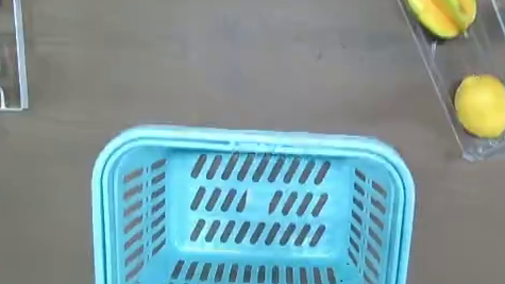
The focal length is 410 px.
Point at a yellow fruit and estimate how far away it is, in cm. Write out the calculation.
Position in the image: (483, 104)
Edges: (483, 74), (483, 138)
Apparent size = 138 - 74 = 64 px
True size ≈ 8.1 cm
Distance = focal length * true size / apparent size = 410 * 8.1 / 64 = 51.9 cm
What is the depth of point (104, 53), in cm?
55.9
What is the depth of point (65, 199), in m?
0.596
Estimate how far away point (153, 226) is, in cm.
53.4
